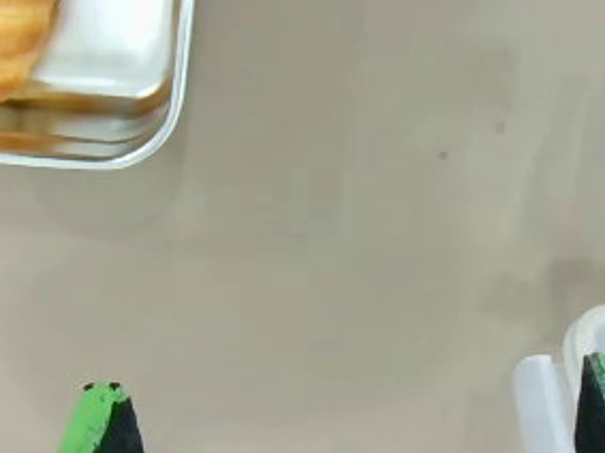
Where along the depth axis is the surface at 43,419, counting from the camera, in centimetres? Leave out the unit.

36

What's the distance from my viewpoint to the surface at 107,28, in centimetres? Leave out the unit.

29

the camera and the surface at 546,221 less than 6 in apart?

No.

